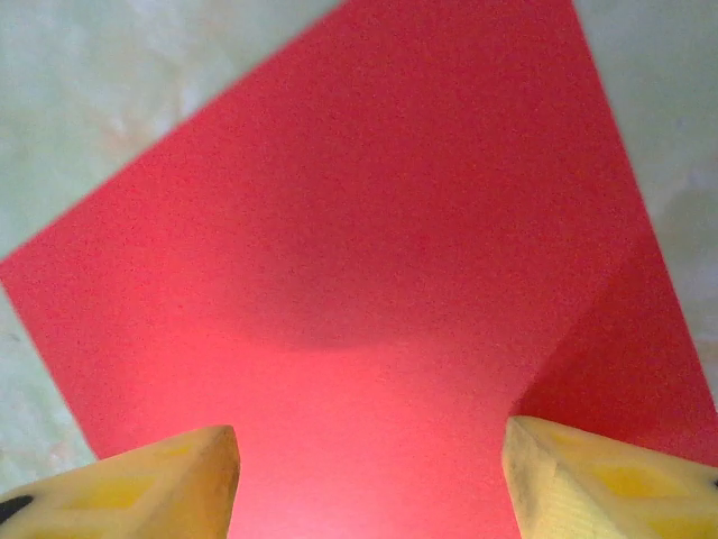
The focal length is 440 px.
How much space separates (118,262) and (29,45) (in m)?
0.063

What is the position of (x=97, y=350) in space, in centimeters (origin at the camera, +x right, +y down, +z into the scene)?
(-9.1, 2.8, 14.9)

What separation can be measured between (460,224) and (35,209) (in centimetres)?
13.6

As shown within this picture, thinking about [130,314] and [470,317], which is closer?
[470,317]

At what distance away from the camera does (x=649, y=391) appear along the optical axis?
0.079 m

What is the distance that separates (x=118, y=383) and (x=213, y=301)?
62 mm

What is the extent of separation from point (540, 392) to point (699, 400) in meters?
0.026

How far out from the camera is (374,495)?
4.53 inches

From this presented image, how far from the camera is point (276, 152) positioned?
96mm

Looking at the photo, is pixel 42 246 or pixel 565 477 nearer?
pixel 565 477

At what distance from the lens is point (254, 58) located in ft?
0.303

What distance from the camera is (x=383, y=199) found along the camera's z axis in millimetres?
89

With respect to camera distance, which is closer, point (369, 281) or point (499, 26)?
point (499, 26)

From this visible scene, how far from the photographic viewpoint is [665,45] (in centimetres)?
6.4

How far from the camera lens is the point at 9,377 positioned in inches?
7.10

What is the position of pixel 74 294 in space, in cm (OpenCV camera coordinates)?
(-9.6, 0.8, 14.5)

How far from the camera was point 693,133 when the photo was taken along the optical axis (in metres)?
0.066

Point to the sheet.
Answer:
[370,226]
